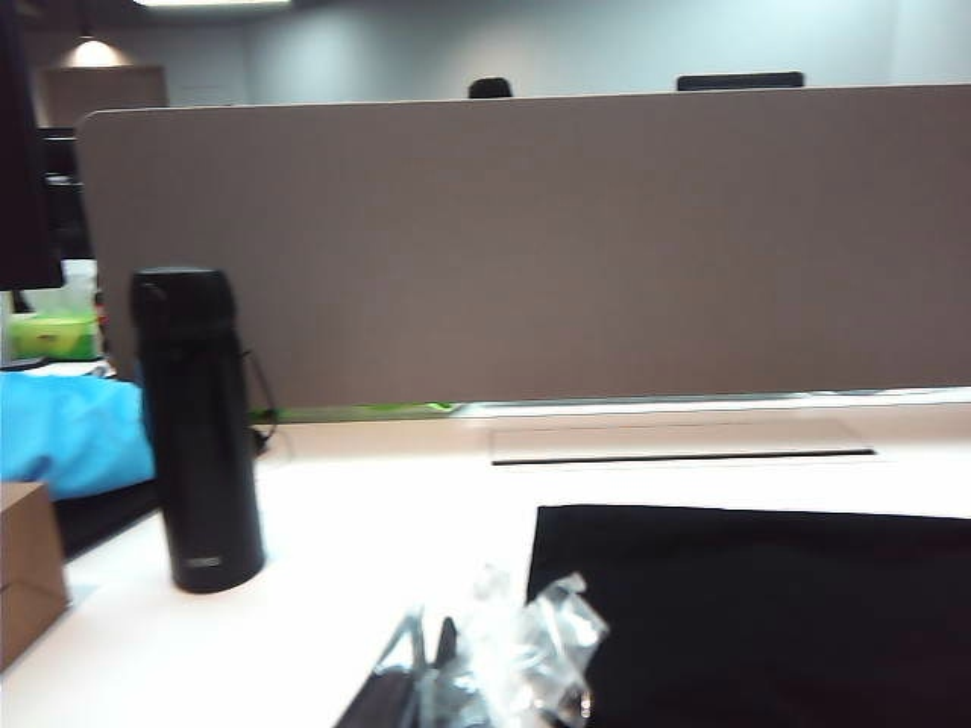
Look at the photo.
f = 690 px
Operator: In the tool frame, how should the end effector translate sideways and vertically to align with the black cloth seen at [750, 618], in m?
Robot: right: 0.158 meters / down: 0.253 meters
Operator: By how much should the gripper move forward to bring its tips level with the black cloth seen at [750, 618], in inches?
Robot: 8.9 inches
